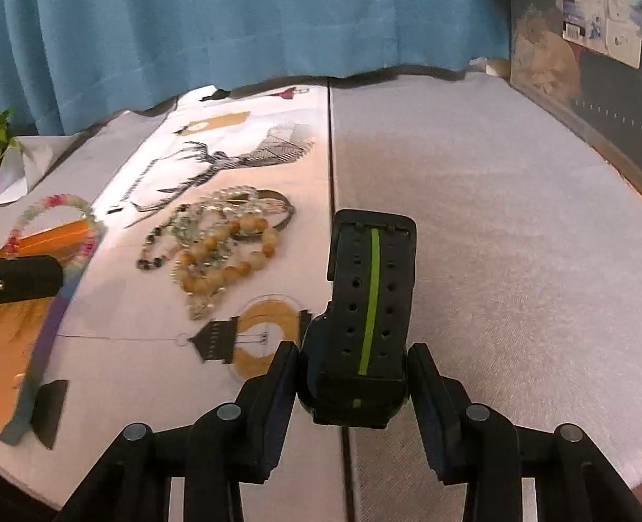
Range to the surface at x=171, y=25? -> Estimated at 46.9 cm.
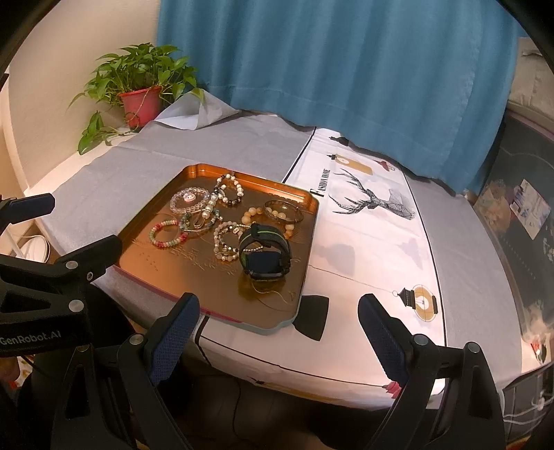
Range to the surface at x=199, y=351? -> Estimated at 20.1 cm.
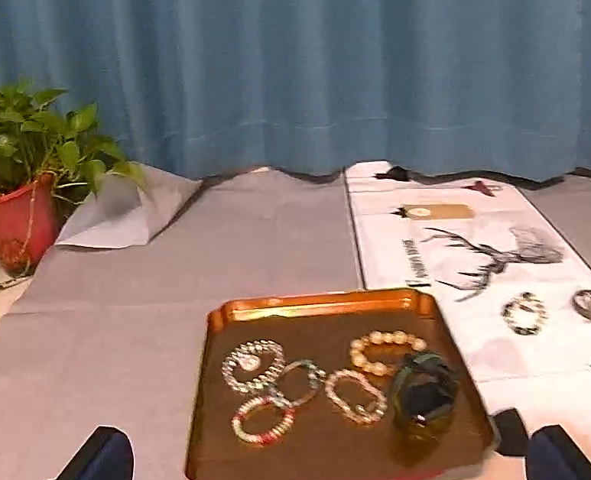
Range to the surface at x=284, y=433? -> Estimated at 38.2 cm.
